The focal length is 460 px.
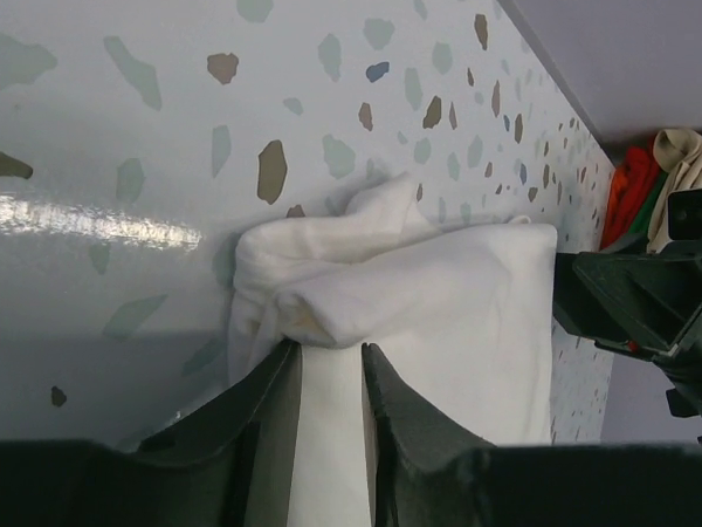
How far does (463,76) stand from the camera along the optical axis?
23.9 cm

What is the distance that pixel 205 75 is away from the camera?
0.421 feet

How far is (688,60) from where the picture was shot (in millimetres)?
349

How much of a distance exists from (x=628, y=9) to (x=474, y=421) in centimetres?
27.7

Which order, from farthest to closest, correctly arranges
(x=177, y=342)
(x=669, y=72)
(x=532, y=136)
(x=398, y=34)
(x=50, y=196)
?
(x=669, y=72)
(x=532, y=136)
(x=398, y=34)
(x=177, y=342)
(x=50, y=196)

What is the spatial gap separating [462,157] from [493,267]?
0.203ft

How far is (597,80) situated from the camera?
39.2 centimetres

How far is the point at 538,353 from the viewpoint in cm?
30.0

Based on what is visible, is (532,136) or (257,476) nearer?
(257,476)

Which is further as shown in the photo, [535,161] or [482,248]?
[535,161]

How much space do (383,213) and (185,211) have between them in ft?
0.26

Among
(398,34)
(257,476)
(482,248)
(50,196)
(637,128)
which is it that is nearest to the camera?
(257,476)

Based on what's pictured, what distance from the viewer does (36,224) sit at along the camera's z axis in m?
0.10

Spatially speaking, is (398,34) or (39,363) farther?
(398,34)

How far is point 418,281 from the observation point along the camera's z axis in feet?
0.61

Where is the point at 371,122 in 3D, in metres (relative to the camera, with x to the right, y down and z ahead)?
(0.008, -0.057, 0.185)

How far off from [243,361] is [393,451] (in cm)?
8.8

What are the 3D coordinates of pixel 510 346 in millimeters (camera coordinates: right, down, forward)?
(96, 50, 272)

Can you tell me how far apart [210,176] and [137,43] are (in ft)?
0.12

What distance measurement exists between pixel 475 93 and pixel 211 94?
16.8 cm

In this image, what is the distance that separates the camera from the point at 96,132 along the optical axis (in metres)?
0.11

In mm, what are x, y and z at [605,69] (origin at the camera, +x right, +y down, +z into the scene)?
(211, -160, 375)

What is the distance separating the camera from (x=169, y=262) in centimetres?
12.6
